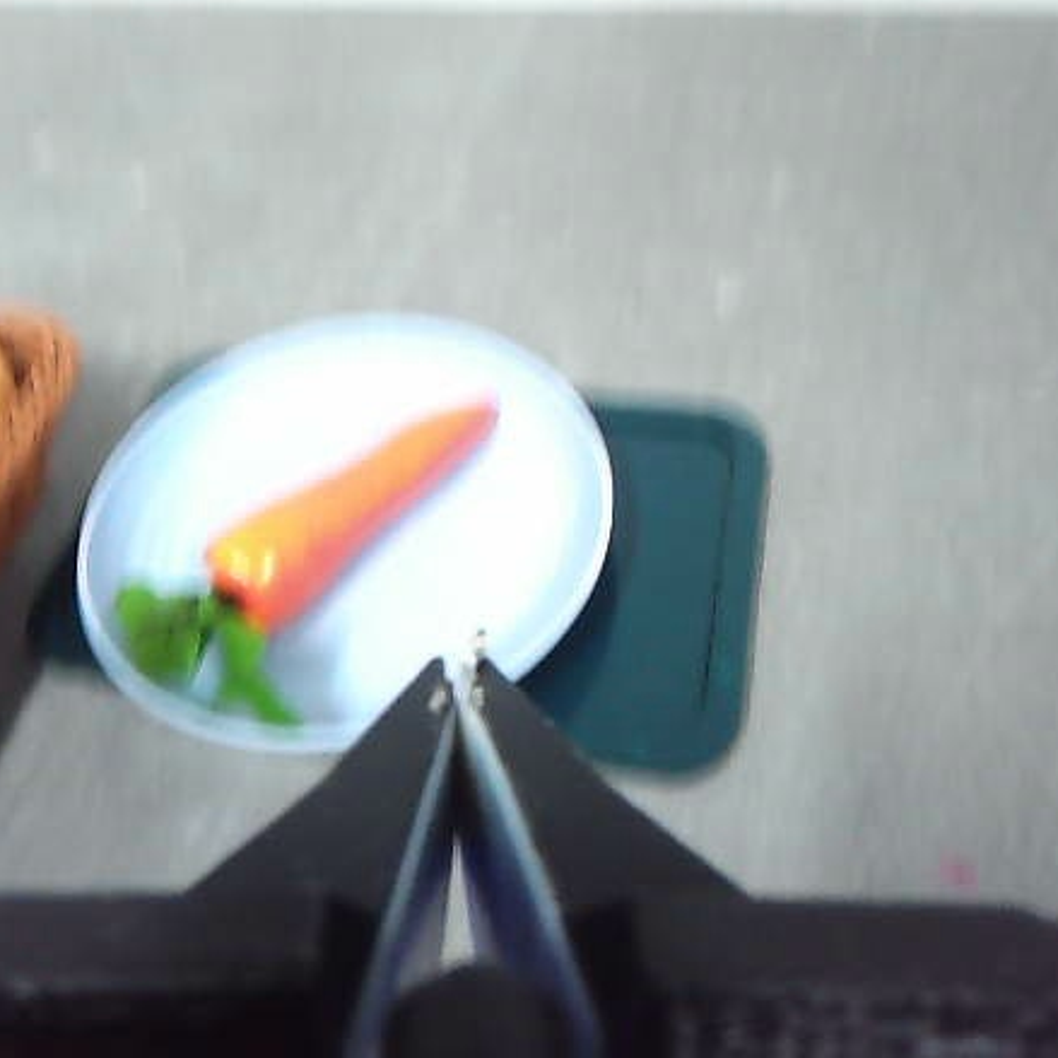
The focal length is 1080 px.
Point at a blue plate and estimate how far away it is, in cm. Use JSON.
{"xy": [524, 589], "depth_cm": 40.4}
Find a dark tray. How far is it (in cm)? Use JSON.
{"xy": [680, 601], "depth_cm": 40.1}
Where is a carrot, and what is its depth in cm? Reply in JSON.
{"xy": [345, 512], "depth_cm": 40.1}
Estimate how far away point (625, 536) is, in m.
0.424
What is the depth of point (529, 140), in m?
0.625
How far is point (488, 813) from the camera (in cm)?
10.1
